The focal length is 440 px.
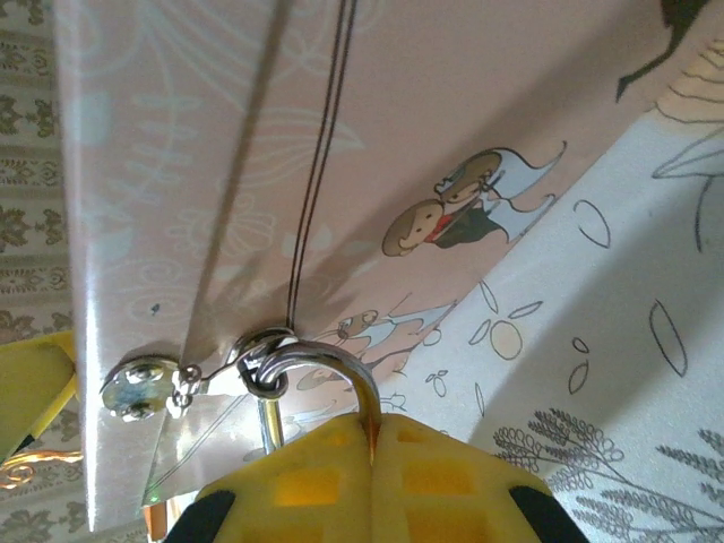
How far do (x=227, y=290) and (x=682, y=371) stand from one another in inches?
3.04

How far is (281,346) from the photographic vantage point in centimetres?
8.5

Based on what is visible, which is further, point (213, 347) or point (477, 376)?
point (477, 376)

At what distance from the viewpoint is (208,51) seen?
0.122 feet

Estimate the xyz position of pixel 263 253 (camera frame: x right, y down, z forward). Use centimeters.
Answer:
(-1.5, -0.2, 6.3)

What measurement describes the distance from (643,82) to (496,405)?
0.076 meters

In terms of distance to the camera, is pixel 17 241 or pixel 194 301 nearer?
pixel 194 301

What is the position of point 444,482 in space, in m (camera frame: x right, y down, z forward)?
(0.013, 0.035, 0.072)

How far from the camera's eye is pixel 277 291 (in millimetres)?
73

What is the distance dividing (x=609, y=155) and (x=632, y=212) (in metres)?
0.012

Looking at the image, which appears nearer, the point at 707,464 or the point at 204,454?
the point at 707,464

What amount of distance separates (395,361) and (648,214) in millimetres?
80

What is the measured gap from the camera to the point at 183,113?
4.1 cm

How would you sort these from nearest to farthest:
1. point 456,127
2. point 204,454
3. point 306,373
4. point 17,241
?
point 456,127 → point 306,373 → point 204,454 → point 17,241

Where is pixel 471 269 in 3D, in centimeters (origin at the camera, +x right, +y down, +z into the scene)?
(2.4, 0.0, 10.2)

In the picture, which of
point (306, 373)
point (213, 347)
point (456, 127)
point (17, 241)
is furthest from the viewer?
point (17, 241)

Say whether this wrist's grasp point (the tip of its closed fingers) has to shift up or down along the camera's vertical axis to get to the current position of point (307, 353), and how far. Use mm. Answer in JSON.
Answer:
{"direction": "up", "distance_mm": 20}

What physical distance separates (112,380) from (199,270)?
0.090 ft

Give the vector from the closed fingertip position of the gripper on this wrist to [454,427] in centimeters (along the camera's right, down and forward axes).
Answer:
(2.3, 0.7, 2.8)

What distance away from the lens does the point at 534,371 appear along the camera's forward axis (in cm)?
10.0

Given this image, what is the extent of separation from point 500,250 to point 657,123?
0.038 m

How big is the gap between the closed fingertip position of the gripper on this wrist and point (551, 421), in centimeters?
4.0

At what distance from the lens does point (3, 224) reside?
56.5 cm

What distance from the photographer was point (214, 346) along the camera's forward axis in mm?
79

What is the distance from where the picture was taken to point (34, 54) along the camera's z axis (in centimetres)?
56.4

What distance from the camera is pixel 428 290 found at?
3.99 inches

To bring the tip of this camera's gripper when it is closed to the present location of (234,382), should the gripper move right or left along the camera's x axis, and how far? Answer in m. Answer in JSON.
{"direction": "left", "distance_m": 0.029}
